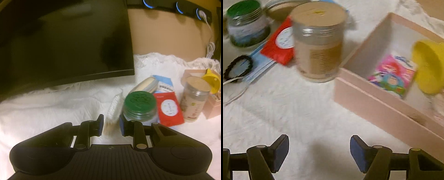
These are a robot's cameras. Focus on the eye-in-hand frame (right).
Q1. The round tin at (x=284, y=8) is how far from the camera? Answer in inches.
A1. The range from the camera to the round tin at (x=284, y=8) is 12.0 inches.

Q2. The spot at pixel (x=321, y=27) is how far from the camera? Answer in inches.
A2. The range from the camera to the spot at pixel (x=321, y=27) is 8.1 inches.

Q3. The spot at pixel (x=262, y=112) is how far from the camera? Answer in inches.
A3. The range from the camera to the spot at pixel (x=262, y=112) is 9.9 inches.

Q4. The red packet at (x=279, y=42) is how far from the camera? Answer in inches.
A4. The range from the camera to the red packet at (x=279, y=42) is 11.5 inches.

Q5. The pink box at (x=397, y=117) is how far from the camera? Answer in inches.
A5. The range from the camera to the pink box at (x=397, y=117) is 8.3 inches.

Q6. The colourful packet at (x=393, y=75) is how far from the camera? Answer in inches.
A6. The range from the camera to the colourful packet at (x=393, y=75) is 10.9 inches.

